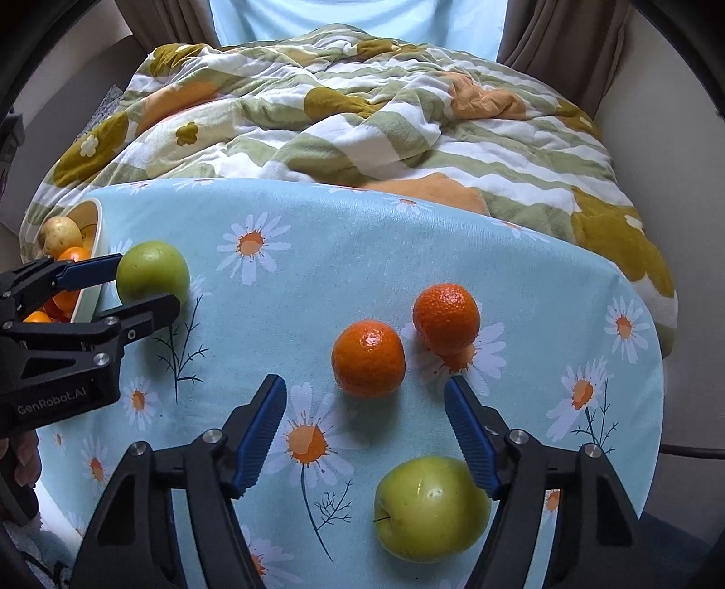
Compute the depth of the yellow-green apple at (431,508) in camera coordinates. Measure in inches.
Approximately 3.3 inches.
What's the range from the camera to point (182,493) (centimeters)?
Somewhere near 12.3 centimeters.
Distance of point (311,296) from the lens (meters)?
Roughly 0.162 meters from the viewpoint.
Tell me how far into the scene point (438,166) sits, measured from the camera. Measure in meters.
About 0.425 meters.
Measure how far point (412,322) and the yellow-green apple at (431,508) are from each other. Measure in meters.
The distance is about 0.099 meters.
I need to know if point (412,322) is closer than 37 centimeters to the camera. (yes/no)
yes
